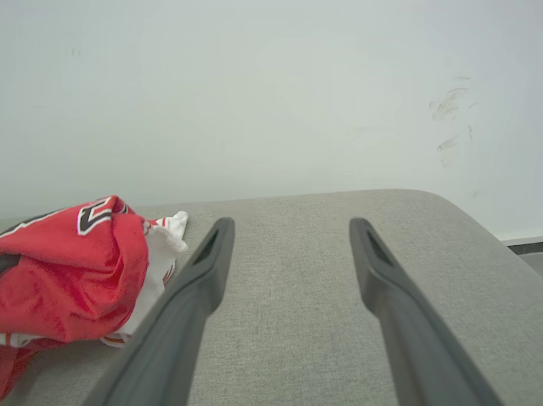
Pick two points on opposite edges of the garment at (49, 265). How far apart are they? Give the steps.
Physical size ≈ 9.9 cm
Edges: (29, 220), (83, 340)
Apparent size = √((83 - 29)² + (340 - 220)²) = 132 px
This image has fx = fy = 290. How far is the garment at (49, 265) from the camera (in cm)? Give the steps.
Distance = focal length × physical size / apparent size = 290 × 9.9 / 132 = 21.8 cm
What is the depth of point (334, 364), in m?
0.240
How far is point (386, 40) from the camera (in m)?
0.551
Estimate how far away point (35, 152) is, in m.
0.589
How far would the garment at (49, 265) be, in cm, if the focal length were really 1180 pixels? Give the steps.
Distance = focal length × physical size / apparent size = 1180 × 9.9 / 132 = 88.5 cm
